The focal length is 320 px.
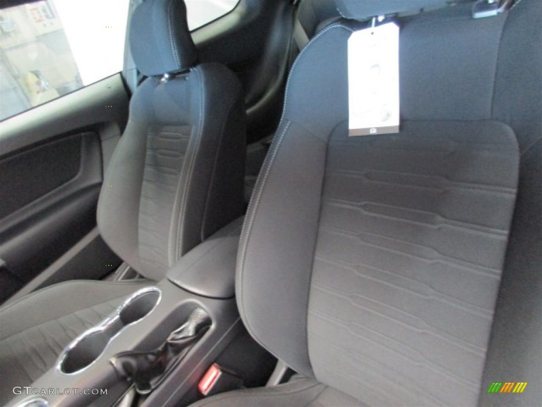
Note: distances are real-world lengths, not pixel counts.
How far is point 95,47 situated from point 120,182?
29.8 inches

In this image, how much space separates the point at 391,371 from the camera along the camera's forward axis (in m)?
0.63

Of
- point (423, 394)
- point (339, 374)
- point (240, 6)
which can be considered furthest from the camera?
point (240, 6)

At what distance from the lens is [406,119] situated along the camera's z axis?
1.90 ft

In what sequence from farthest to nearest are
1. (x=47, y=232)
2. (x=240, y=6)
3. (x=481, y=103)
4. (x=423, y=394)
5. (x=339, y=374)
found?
1. (x=240, y=6)
2. (x=47, y=232)
3. (x=339, y=374)
4. (x=423, y=394)
5. (x=481, y=103)

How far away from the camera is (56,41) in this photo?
142cm

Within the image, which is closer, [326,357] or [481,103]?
[481,103]

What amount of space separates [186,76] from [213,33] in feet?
2.21

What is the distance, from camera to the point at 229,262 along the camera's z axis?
32.8 inches

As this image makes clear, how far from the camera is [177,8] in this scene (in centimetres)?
93

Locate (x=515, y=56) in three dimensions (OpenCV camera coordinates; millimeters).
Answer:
(345, -207, 455)

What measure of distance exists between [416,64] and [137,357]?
76cm

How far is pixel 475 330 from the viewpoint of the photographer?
1.71ft

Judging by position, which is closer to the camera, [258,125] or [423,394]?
[423,394]

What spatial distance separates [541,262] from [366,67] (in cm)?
41

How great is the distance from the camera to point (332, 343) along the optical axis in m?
0.69

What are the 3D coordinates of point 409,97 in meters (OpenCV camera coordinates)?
(0.24, -0.18, 0.56)

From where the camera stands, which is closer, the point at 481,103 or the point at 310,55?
the point at 481,103

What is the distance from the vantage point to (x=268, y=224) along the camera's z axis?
681 millimetres

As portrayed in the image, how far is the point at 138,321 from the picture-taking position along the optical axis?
0.74m

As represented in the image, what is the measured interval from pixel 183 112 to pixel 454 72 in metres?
0.77

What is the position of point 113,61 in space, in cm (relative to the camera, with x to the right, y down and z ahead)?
(-74, -67, 153)

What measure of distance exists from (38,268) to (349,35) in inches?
56.1
